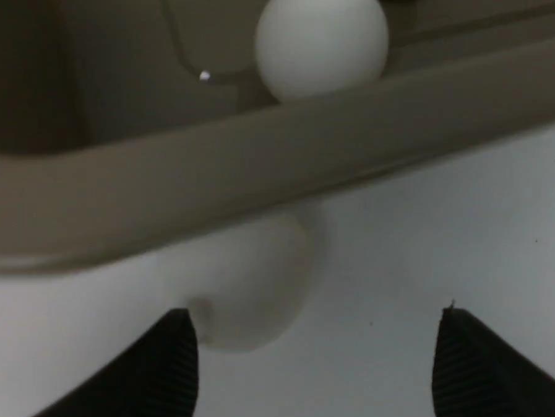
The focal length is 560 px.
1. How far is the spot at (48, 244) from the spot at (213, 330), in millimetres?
96mm
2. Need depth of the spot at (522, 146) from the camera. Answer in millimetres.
212mm
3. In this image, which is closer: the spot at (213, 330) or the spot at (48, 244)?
the spot at (48, 244)
